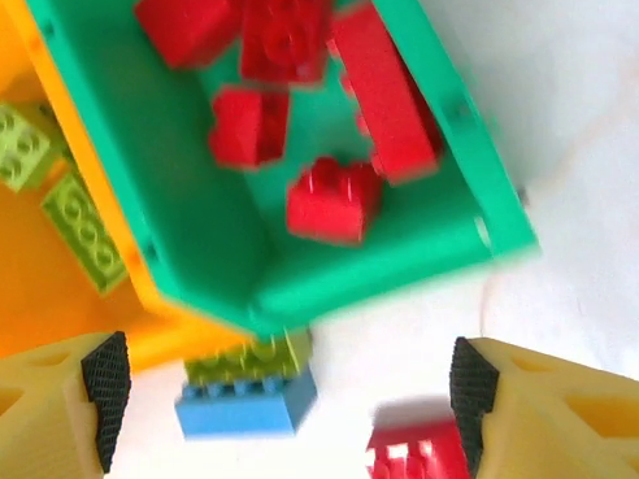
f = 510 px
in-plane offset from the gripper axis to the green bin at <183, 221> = left: 40 millimetres, down: 30 millimetres
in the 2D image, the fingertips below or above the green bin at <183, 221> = below
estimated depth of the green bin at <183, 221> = 194 millimetres
